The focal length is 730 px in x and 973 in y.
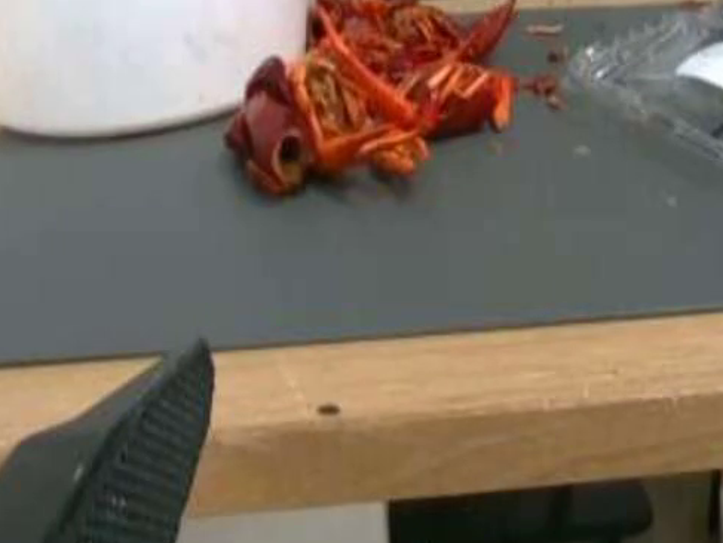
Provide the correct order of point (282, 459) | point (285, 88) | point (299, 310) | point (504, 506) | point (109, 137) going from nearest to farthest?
1. point (282, 459)
2. point (299, 310)
3. point (285, 88)
4. point (109, 137)
5. point (504, 506)

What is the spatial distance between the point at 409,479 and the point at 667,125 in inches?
7.38

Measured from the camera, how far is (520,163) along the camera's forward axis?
321 mm

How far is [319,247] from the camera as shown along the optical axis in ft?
0.900

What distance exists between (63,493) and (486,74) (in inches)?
11.55

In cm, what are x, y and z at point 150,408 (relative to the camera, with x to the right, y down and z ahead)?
(-2.8, 1.4, 10.0)

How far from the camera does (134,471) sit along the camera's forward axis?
0.314 ft

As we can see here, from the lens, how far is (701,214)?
266 millimetres

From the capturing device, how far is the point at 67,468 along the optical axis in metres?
0.088

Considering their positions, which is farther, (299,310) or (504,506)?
(504,506)

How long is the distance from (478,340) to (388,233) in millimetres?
70

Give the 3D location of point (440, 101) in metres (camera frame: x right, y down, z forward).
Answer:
(0.039, -0.061, 0.341)

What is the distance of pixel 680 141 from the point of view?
0.300m

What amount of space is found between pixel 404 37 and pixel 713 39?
0.174 meters

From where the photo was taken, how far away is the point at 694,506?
1.226 metres

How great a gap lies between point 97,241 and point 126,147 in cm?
9.2

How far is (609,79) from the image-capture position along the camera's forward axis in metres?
0.348

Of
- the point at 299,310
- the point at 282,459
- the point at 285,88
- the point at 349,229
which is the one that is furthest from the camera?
the point at 285,88

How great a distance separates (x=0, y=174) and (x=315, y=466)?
23.6cm

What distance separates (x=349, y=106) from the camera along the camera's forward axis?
0.348m

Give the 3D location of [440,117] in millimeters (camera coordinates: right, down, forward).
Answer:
(39, -55, 344)

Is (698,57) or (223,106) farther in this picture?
(223,106)

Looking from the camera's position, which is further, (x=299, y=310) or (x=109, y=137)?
(x=109, y=137)
